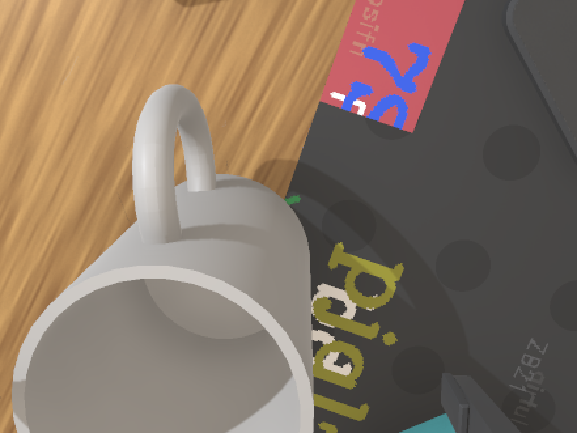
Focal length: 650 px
the mug located at 174,348 to the spot at 555,51 dist: 172 millimetres
sensor-to-spot at 376,340 distance: 264 millimetres
Euclidean the spot at 249,135–the spot at 236,381: 90 millimetres
the mug located at 174,348 camera range: 243 millimetres
the spot at 249,135 observed depth: 246 millimetres
depth reading for the spot at 236,381: 225 millimetres
